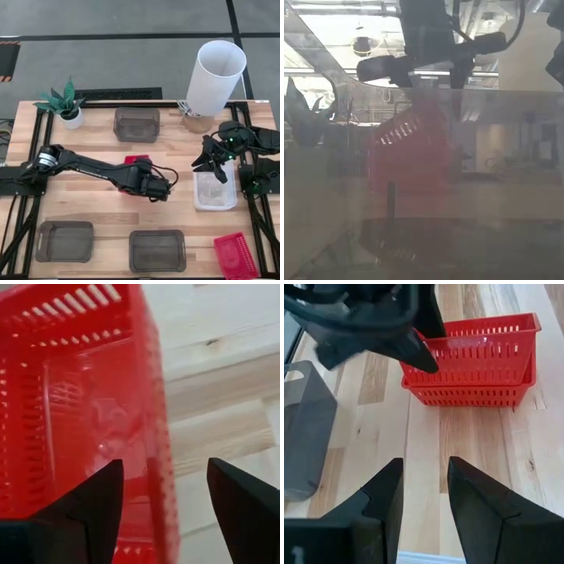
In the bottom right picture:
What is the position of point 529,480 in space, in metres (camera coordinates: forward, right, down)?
(0.280, 0.112, 0.060)

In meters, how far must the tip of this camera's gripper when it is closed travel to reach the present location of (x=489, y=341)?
0.19

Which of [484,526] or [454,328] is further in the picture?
[454,328]

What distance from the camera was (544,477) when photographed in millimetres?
279

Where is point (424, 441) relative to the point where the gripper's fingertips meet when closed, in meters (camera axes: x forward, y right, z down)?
(0.228, -0.001, 0.004)

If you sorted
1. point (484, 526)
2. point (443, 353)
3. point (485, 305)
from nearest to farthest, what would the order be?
point (484, 526)
point (443, 353)
point (485, 305)

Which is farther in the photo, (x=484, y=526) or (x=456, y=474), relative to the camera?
(x=456, y=474)

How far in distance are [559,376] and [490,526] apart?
1.064ft

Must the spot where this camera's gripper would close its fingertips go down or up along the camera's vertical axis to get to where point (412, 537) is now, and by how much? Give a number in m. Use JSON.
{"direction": "down", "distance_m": 0.105}

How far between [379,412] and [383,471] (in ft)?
0.99

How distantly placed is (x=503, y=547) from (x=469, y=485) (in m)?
0.02

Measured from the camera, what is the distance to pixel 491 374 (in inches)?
11.03

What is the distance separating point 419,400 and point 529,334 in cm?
15.7

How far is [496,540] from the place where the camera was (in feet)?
0.21

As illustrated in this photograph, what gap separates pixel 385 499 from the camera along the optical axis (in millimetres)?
68

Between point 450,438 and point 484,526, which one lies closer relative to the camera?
point 484,526

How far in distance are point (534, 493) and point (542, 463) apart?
0.04 meters

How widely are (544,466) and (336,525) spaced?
0.29 m

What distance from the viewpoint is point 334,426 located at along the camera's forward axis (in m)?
0.39

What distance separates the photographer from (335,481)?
0.34 metres

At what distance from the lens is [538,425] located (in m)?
0.31

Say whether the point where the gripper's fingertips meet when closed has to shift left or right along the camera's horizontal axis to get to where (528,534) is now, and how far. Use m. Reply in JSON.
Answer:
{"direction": "right", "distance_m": 0.020}

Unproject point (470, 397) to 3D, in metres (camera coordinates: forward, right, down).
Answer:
(0.320, 0.056, -0.033)

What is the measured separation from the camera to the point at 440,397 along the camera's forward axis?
334 mm

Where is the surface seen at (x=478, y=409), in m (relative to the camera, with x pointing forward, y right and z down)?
(0.342, 0.070, -0.019)

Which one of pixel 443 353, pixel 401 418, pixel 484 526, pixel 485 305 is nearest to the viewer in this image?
pixel 484 526

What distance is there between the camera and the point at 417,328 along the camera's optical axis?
277mm
